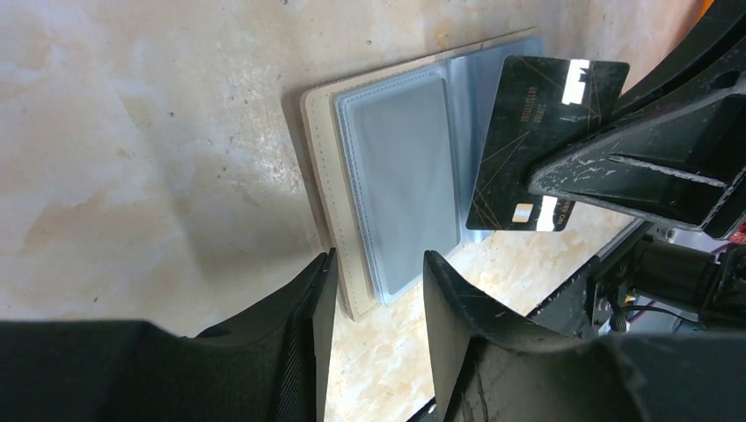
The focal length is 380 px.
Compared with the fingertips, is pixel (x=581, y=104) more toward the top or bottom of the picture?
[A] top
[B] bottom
A
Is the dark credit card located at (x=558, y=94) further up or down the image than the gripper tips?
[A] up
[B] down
A
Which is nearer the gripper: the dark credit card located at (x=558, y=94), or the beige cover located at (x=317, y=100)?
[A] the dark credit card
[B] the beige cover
B
